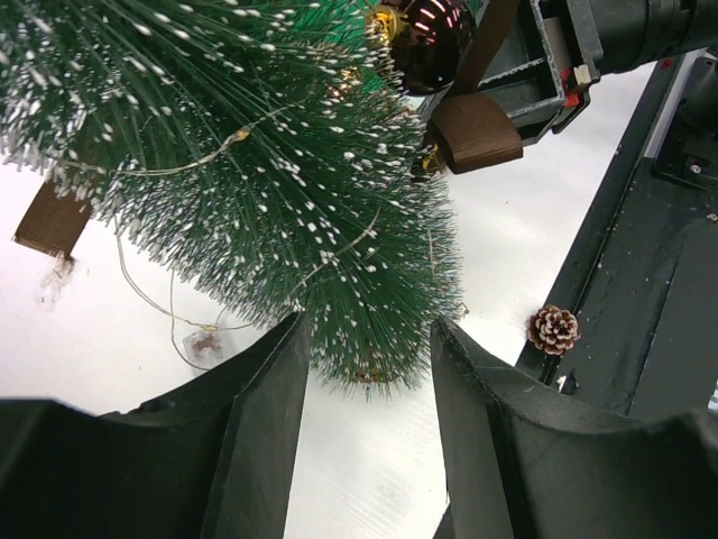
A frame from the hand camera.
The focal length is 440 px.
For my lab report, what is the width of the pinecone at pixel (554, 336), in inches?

1.5

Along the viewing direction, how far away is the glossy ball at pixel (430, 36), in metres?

0.142

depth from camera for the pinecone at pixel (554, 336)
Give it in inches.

14.3

